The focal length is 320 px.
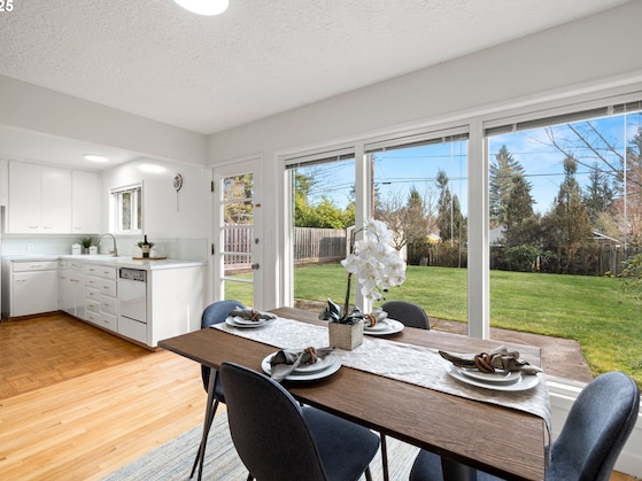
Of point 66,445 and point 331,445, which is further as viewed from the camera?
point 66,445

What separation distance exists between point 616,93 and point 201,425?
3191 mm

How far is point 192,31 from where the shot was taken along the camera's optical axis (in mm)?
1938

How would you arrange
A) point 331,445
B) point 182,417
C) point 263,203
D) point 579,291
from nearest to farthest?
1. point 331,445
2. point 579,291
3. point 182,417
4. point 263,203

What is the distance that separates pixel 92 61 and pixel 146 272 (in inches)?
75.8

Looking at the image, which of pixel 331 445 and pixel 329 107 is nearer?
pixel 331 445

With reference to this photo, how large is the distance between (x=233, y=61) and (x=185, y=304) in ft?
8.58

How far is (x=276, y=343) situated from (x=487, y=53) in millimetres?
2203

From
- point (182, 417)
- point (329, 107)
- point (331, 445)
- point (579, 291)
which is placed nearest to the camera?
point (331, 445)

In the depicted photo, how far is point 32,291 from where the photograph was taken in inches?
188

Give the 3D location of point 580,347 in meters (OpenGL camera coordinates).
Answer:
(1.57, -0.65, -1.92)

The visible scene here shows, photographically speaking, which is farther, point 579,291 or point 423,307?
point 423,307

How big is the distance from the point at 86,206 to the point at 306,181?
4400 mm

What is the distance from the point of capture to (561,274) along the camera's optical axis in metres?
1.97

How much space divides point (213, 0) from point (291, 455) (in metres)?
1.92

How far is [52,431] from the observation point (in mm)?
2094

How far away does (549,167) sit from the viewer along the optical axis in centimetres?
199

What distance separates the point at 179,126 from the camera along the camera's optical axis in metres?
3.64

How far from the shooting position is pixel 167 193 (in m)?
4.35

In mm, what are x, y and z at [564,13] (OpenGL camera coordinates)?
(1330, 1241, -1734)

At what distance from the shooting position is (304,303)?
10.4 feet

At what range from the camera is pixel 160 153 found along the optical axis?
3496 mm

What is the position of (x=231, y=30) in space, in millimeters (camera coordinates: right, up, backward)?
(-527, 1241, -1923)
